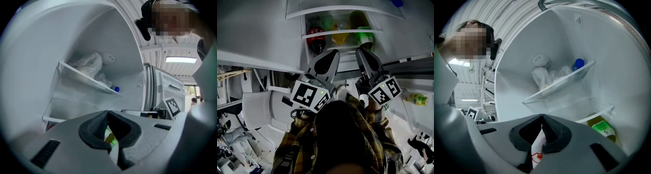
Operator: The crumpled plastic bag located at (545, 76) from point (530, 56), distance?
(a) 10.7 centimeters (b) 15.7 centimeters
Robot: (b) 15.7 centimeters
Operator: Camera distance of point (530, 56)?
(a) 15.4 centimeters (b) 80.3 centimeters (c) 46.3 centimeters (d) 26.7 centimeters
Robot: (d) 26.7 centimeters
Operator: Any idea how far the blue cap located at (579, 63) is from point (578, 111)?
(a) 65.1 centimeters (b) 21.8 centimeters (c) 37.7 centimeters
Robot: (c) 37.7 centimeters
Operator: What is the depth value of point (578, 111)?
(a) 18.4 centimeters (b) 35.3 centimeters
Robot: (b) 35.3 centimeters
